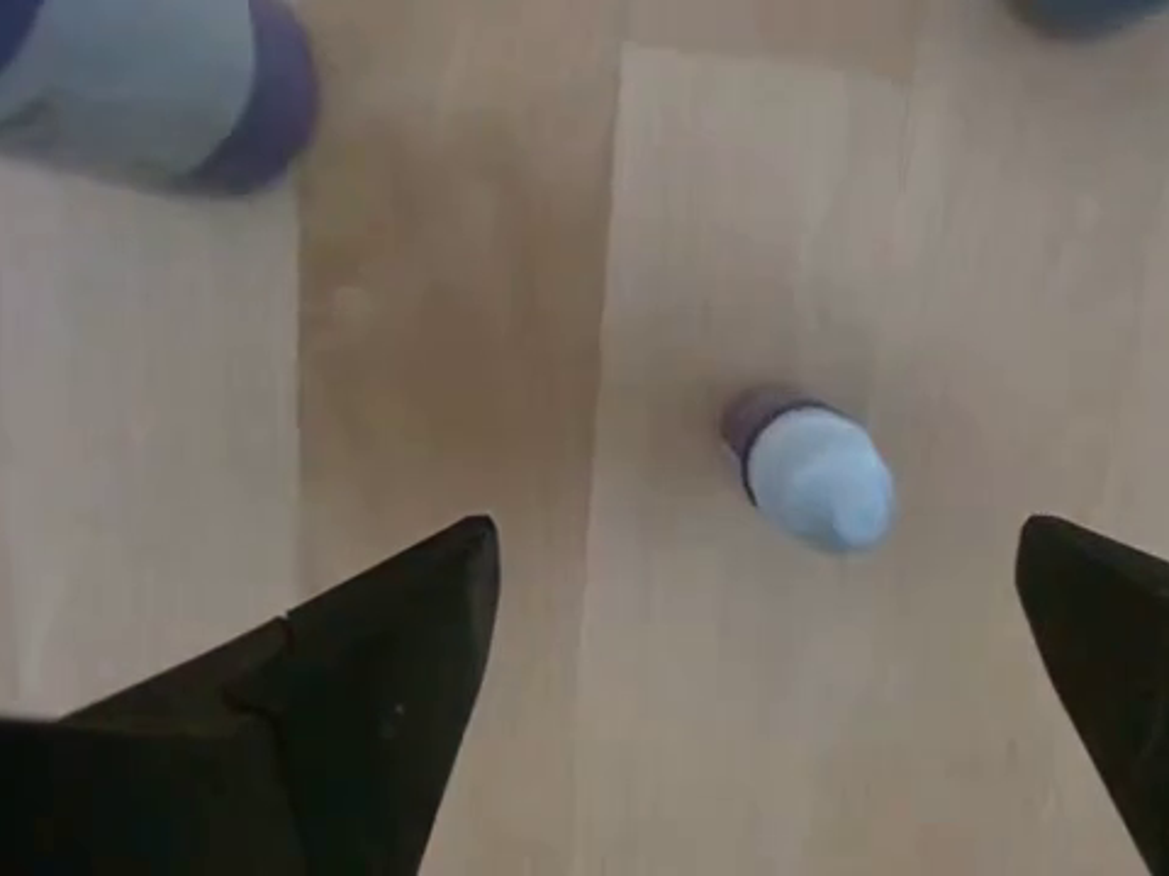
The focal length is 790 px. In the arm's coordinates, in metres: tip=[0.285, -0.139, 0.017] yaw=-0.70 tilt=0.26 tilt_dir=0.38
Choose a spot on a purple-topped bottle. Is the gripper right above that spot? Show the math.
Purple-topped bottle: at (154, 93)
Where the gripper would land: (720, 527)
Error right in the image ~ -0.067 m
Error up in the image ~ 0.058 m
Image right, in the arm's axes = (cos(yaw), sin(yaw)) = (cos(-0.70), sin(-0.70)) = (0.765, -0.644)
Image up, in the arm's axes = (-sin(yaw), cos(yaw)) = (0.644, 0.765)
Move = error right * image right + error up * image up = -0.067 * (0.765, -0.644) + 0.058 * (0.644, 0.765) = (-0.014, 0.088) m
Target = tip + move = (0.285, -0.139) + (-0.014, 0.088) = (0.271, -0.051) m
Length of the move = sqrt((-0.014)**2 + 0.088**2) = 0.089 m
Lined up (within 0.02 m)? 0.089 >= 0.02, so no
